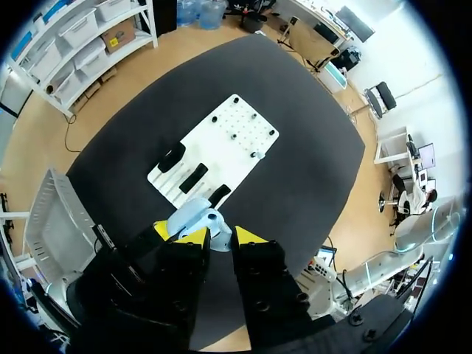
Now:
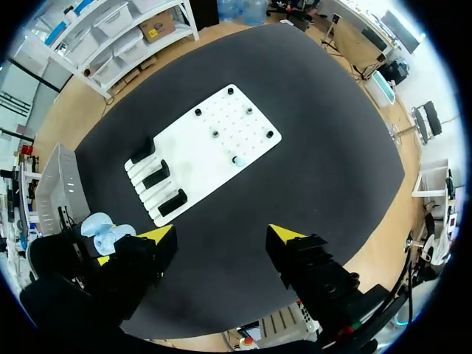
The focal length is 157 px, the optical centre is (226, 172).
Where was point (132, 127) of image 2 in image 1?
[144, 138]
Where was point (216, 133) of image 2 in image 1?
[234, 135]
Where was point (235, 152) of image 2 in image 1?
[251, 149]
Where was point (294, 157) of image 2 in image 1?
[289, 146]
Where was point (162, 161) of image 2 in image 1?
[199, 164]
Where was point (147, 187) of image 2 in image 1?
[185, 192]
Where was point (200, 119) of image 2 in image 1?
[217, 125]
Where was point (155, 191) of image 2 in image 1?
[191, 194]
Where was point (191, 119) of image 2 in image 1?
[208, 125]
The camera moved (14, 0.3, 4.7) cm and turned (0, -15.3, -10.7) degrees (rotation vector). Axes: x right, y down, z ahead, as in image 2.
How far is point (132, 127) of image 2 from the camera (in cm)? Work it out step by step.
In image 1: (144, 138)
Lens distortion: too large to triangulate
Estimated depth: about 30.8 cm
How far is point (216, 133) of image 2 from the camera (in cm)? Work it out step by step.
In image 1: (234, 135)
Lens distortion: small
Corrected for the turn = (234, 135) rotated by (0, 15.3, 10.7) degrees = (285, 139)
Shift in x = 285 - 216 = 69 px
Pixels from centre = 285 - 226 = 59 px
Depth = (focal length * move right - pixels from centre * move ahead) / shift = (157 * 14 - 59 * 4.7) / 69 = (2198 - 277.3) / 69 = 1920.7 / 69 = 27.8 cm
